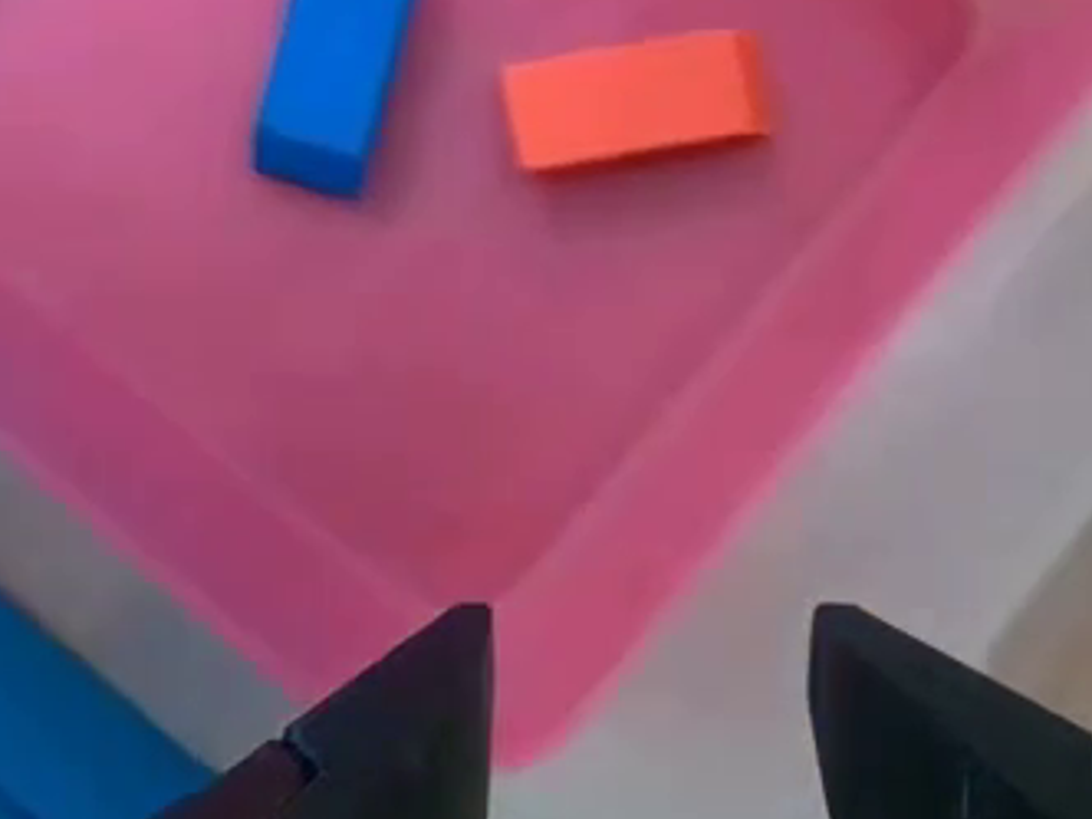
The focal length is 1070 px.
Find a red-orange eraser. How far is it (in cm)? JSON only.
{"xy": [636, 100], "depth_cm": 19.4}
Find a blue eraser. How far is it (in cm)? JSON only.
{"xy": [337, 44], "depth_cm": 18.9}
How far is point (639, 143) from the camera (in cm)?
19.4
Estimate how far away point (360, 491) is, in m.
0.199
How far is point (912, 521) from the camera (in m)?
0.209
